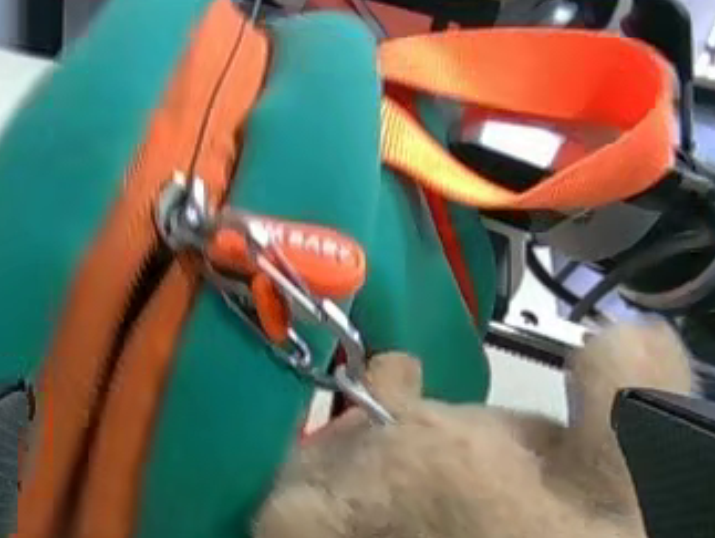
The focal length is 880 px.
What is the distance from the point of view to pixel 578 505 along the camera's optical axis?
0.416 feet

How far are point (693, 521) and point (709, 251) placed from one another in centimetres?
25.5

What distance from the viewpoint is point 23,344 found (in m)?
0.122

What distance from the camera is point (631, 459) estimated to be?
10.3 cm

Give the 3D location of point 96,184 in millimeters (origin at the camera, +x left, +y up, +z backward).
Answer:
(40, 13, -132)

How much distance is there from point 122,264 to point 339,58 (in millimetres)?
72

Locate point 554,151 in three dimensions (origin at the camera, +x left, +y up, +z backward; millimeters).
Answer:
(-48, 29, -227)

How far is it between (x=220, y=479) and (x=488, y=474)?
3.9 centimetres

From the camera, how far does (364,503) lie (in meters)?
0.122

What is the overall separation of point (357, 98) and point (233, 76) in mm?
24

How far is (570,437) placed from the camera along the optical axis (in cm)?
13.6

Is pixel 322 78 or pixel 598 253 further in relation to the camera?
pixel 598 253

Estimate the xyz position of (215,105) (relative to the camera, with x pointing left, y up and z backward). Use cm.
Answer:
(2.5, 2.9, -15.5)

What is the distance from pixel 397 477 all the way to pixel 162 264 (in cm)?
4.8

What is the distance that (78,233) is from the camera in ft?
0.416

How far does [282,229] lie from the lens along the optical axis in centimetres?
13.7

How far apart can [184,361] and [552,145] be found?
0.132 meters

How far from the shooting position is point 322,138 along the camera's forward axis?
0.518 feet

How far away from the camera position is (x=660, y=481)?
9.6 centimetres
